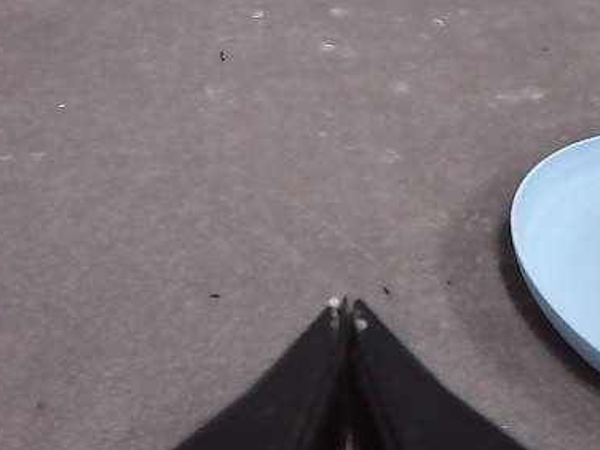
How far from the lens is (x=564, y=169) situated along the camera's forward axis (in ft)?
1.142

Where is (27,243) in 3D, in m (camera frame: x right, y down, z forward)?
(-0.123, 0.008, 0.342)

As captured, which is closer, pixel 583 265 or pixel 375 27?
pixel 583 265

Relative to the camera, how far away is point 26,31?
54.6cm

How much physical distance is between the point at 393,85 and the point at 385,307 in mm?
213

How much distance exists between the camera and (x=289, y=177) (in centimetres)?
38.4

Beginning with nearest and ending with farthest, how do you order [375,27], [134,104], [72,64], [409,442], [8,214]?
[409,442]
[8,214]
[134,104]
[72,64]
[375,27]

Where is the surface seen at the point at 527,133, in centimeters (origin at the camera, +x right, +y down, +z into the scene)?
(13.5, -5.5, 42.2)

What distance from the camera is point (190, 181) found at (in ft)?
1.251

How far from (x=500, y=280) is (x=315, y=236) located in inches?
3.44

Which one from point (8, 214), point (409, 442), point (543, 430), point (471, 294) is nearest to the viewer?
point (409, 442)

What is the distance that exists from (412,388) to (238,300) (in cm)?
21.7

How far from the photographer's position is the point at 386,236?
1.124ft

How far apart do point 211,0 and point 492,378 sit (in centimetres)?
43.3

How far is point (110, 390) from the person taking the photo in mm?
273

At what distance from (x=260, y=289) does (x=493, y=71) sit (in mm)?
267

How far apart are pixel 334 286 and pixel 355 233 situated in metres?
0.039

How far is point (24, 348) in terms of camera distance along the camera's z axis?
0.951ft

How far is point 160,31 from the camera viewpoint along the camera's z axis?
1.793ft

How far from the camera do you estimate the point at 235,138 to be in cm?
41.7

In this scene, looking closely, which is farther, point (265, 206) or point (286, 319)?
point (265, 206)

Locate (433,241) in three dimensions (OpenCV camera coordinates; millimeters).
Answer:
(63, 8, 339)

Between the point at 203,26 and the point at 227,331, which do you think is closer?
the point at 227,331
